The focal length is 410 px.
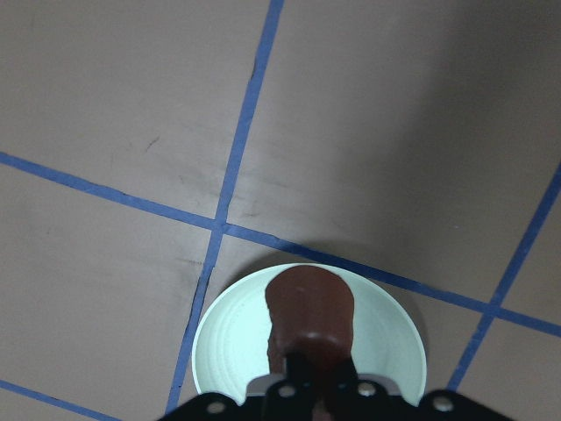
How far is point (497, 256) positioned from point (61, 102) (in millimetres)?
374

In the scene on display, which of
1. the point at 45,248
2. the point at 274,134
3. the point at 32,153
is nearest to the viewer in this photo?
the point at 274,134

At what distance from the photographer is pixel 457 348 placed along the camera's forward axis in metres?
0.353

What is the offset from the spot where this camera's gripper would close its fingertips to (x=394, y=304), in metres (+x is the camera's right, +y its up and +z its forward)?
(0.075, -0.016, 0.158)

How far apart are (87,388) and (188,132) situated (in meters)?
0.281

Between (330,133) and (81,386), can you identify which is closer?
(330,133)

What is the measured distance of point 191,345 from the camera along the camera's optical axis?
377mm

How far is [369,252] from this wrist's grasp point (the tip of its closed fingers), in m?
0.187

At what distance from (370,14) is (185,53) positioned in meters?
0.140

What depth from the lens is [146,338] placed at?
381mm

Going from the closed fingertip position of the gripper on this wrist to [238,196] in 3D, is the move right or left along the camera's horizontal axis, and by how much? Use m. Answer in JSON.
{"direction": "left", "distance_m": 0.049}

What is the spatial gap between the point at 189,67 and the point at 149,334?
24.2 cm

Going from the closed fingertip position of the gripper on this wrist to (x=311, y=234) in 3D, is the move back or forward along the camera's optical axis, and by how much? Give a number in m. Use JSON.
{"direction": "forward", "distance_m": 0.177}

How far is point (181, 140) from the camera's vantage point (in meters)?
0.327

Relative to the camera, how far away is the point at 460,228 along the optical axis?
1.064 feet

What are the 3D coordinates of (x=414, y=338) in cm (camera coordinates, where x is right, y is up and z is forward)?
(10.5, -10.4, 32.8)

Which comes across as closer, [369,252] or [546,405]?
[369,252]

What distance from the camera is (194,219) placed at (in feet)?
1.129

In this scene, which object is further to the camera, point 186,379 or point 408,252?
point 186,379

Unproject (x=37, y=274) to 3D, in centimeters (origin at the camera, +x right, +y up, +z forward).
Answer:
(-22.9, -6.0, 37.4)

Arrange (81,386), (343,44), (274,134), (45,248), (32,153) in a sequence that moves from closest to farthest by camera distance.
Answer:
(343,44)
(274,134)
(32,153)
(45,248)
(81,386)

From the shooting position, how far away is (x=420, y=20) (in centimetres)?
28.7

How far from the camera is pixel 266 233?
34.1 centimetres

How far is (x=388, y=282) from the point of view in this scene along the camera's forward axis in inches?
13.47

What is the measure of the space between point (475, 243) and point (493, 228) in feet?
0.058

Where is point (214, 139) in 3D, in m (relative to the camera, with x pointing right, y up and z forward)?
(-0.056, 0.057, 0.324)

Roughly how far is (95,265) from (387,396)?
1.057 ft
